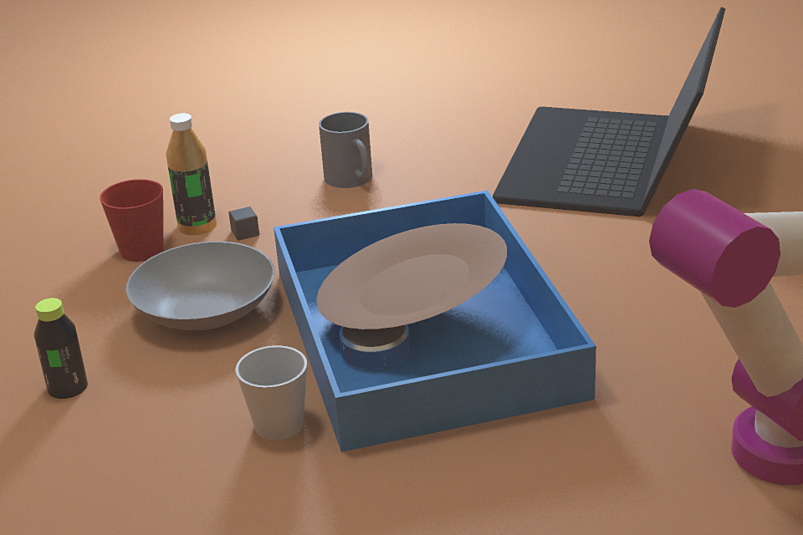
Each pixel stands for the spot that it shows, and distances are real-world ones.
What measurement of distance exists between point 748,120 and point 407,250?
718 mm

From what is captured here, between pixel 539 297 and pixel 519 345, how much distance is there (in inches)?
2.71

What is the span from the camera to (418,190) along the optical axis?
1.966 meters

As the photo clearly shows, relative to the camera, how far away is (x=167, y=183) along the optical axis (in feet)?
6.667

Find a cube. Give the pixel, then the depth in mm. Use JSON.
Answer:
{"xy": [243, 223], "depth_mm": 1853}

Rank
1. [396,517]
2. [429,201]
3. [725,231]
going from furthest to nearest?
[429,201] → [396,517] → [725,231]

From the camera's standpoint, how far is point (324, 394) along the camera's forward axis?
4.903 feet

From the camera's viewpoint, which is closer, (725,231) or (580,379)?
(725,231)

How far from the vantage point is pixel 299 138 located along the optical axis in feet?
7.045

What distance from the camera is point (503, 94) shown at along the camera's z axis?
7.399ft

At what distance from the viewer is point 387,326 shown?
1525 mm

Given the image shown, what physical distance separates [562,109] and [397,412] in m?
0.883

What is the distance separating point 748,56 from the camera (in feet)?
7.670

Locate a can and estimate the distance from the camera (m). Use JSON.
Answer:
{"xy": [375, 347], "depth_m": 1.547}

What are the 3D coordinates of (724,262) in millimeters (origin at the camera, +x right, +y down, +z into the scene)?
(285, -4, 1144)

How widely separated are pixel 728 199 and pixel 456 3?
0.960 meters

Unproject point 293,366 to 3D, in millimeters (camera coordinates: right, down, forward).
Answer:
(-123, 113, 1480)

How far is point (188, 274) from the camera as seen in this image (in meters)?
1.756

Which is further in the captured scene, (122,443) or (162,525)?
(122,443)
